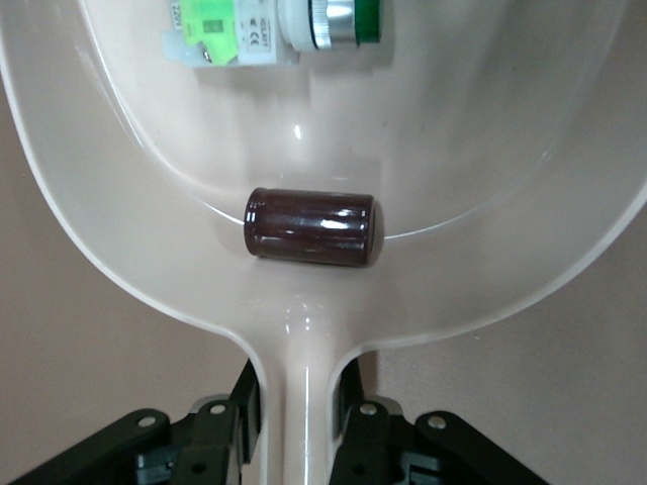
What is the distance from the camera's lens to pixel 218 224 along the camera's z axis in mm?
189

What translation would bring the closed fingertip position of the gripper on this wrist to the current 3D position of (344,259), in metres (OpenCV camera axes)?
(0.018, -0.057, 0.007)

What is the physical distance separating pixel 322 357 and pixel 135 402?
155 mm

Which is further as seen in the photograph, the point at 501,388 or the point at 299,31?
the point at 501,388

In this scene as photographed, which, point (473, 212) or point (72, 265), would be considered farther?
point (72, 265)

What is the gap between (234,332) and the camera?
144 mm

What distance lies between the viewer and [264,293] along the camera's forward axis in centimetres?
16.7

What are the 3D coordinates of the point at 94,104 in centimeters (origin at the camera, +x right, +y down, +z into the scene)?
(-9.9, -6.1, 16.6)

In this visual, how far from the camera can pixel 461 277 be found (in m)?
0.15

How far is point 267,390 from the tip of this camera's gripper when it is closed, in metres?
0.03

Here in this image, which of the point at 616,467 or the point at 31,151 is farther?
the point at 616,467

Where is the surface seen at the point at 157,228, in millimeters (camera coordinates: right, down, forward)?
(-72, -8, 167)

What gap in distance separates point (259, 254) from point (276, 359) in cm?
5.2

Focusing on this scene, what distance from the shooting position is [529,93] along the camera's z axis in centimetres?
16.1

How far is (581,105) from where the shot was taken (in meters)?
0.15

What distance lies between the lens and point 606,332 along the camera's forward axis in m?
0.17

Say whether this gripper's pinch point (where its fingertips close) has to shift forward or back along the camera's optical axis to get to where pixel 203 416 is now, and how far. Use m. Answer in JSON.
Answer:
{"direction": "back", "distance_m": 0.050}

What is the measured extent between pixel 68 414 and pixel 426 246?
0.823 ft

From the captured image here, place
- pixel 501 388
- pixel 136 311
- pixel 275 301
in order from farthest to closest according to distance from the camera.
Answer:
pixel 136 311, pixel 501 388, pixel 275 301

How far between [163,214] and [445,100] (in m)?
0.13

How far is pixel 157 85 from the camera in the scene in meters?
0.18

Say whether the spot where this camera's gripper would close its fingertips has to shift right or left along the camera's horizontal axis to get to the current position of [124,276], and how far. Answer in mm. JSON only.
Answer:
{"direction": "left", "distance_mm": 63}

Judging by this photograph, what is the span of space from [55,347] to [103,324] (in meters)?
0.04

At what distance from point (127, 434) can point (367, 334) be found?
8.2 centimetres

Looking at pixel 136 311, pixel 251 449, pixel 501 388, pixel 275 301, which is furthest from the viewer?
pixel 136 311

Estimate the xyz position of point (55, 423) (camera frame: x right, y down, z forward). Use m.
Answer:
(-0.180, 0.117, 0.257)

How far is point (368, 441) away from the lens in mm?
97
